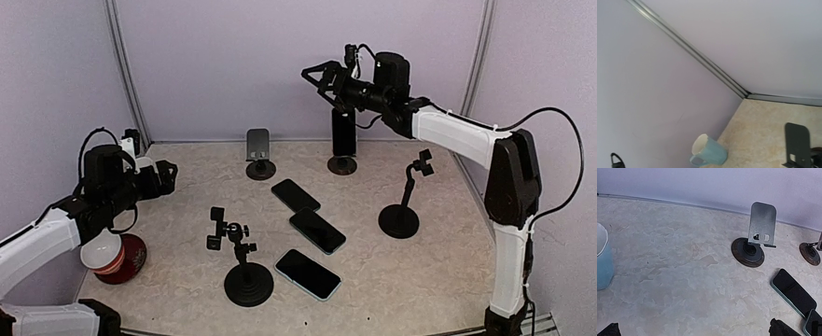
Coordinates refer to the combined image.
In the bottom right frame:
What distance is point [621, 323] from the camera at? Don't use digits.
twenty-six centimetres
How far from the camera would you say point [716, 201] is? Don't use digits.
fifty-four centimetres
the depth at point [773, 247]? Don't use digits.
thirty-eight centimetres
What is the depth value of point [686, 220]? Don't use digits.
forty-six centimetres
Seen from the camera, which is farther off, point [741, 315] or point [716, 243]?
point [716, 243]
